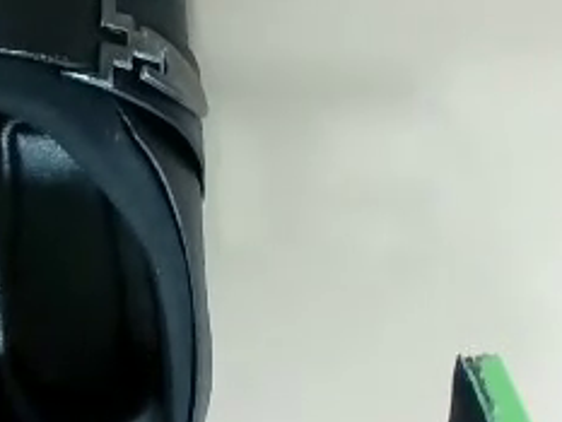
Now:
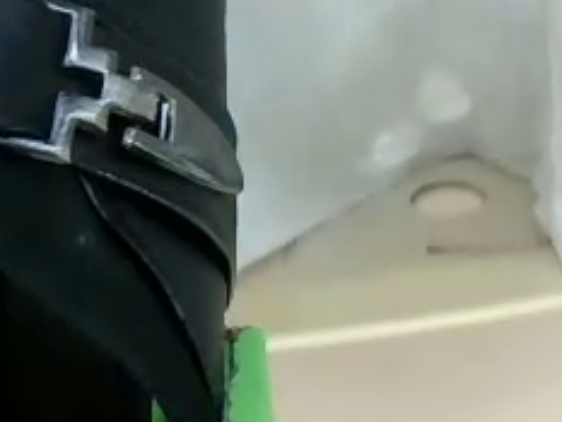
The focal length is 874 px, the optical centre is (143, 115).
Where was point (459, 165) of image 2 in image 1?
out of view
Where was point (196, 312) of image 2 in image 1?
on the gripper
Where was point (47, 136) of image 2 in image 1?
moved
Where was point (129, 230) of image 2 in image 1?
on the gripper
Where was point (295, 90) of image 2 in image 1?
out of view
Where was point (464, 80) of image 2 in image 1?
out of view
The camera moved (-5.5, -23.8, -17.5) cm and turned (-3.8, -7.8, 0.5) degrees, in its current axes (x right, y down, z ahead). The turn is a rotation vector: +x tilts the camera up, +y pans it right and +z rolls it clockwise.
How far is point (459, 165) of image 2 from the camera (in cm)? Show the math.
Same point in image 1: out of view, so can't triangulate
Depth ~ 34.6 cm
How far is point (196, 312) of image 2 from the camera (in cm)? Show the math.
Same point in image 1: it moves with the camera, so can't triangulate
Depth ~ 11.5 cm
